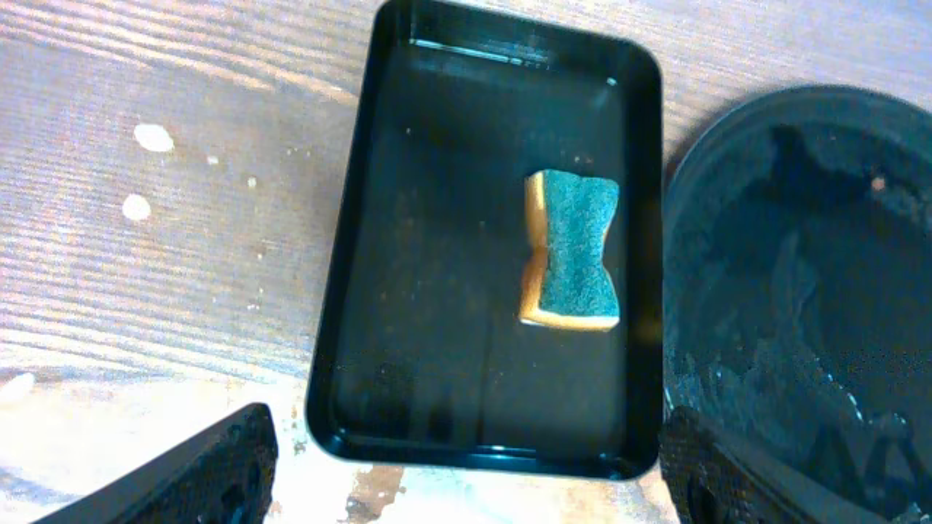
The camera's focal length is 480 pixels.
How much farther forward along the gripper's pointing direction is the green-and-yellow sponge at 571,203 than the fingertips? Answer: Something like 20.1 cm.
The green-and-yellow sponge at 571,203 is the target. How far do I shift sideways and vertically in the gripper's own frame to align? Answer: The alignment correction needed for the green-and-yellow sponge at 571,203 in the end effector's frame is 6.1 cm to the right and 2.1 cm down.
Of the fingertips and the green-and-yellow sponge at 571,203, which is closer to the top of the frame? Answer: The green-and-yellow sponge at 571,203 is nearer the top of the frame than the fingertips.
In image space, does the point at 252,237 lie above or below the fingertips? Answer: In the picture, the point at 252,237 is above the fingertips.
